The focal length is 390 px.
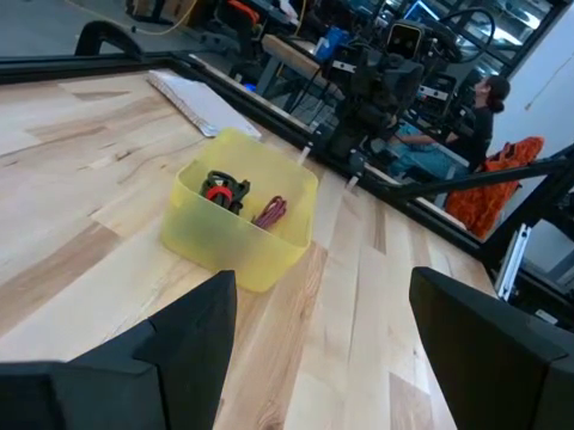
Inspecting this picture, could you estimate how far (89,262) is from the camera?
29.1 cm

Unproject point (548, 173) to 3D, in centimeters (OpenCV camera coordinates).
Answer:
(46.6, -7.4, 68.4)

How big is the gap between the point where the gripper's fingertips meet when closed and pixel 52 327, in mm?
208

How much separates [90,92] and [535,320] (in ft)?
1.830

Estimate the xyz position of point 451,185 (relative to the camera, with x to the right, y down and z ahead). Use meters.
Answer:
(0.312, -0.056, 0.734)

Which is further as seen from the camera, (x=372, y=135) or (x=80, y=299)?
(x=372, y=135)

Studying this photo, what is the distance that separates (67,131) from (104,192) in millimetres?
101

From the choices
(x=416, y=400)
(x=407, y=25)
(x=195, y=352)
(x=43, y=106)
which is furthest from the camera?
(x=407, y=25)

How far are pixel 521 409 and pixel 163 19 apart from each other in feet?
17.305

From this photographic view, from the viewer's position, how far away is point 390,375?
0.363m

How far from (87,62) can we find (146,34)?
3.850 meters

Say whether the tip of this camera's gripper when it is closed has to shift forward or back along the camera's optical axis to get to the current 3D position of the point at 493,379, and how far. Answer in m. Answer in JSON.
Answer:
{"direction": "back", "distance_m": 0.039}

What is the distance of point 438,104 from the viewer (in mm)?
549

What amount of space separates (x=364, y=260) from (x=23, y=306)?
1.274 ft

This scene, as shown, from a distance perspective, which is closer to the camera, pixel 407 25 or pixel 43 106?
pixel 43 106

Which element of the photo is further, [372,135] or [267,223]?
[372,135]

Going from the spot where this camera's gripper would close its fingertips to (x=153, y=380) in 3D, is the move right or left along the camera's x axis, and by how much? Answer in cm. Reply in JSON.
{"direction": "left", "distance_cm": 3.0}

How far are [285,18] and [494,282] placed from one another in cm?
383.8

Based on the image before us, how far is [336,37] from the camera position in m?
2.332

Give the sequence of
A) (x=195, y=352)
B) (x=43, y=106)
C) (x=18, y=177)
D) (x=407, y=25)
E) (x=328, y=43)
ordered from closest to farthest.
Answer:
1. (x=195, y=352)
2. (x=18, y=177)
3. (x=43, y=106)
4. (x=407, y=25)
5. (x=328, y=43)

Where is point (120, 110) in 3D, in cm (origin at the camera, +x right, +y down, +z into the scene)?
(-21.9, -13.7, 50.8)

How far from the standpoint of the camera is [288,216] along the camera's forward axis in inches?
17.99

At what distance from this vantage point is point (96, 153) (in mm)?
405

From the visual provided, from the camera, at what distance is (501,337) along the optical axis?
0.221 feet

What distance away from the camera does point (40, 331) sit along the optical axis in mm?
232

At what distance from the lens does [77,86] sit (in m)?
0.497

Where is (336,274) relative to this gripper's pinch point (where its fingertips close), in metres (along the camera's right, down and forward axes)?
(0.048, 0.050, 0.350)
